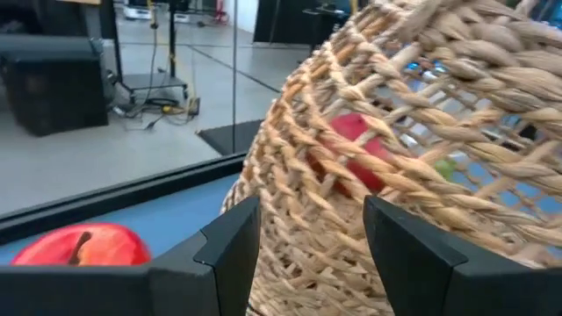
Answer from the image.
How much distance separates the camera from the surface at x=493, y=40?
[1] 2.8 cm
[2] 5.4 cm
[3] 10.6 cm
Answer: [3]
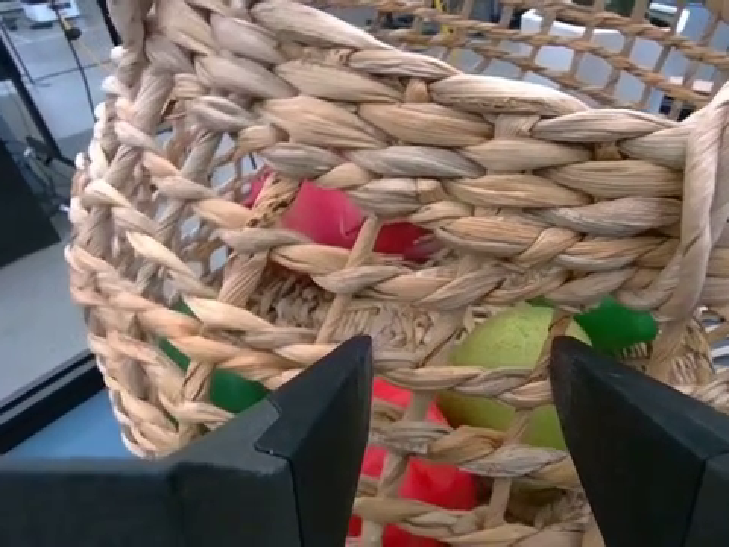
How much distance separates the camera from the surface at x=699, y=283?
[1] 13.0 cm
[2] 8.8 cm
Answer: [2]
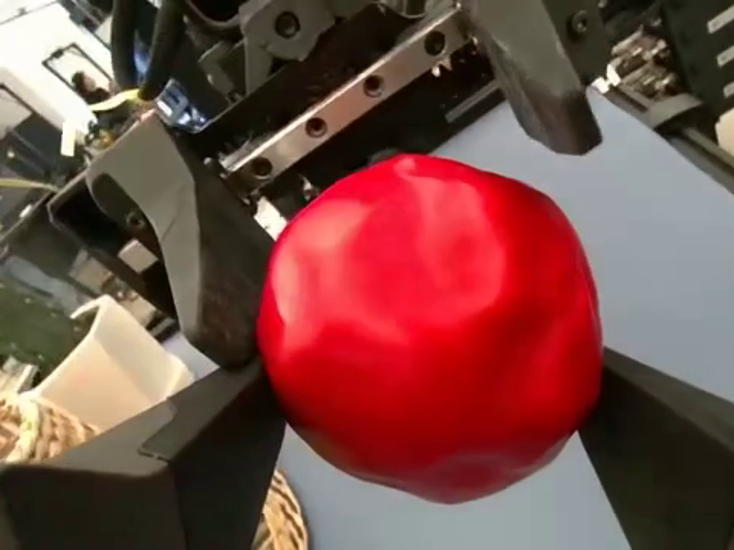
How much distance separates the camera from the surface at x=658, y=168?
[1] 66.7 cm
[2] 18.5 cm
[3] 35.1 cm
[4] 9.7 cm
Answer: [3]
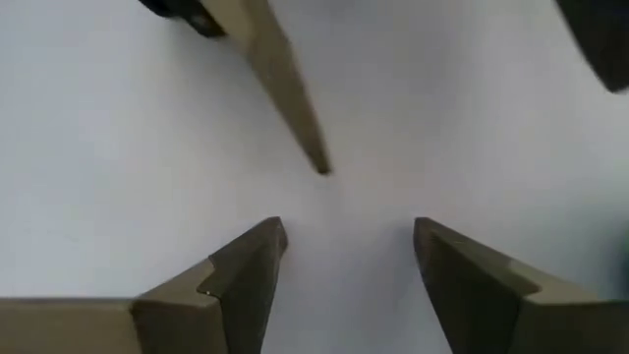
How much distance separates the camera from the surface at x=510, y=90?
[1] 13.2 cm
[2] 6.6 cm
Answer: [1]
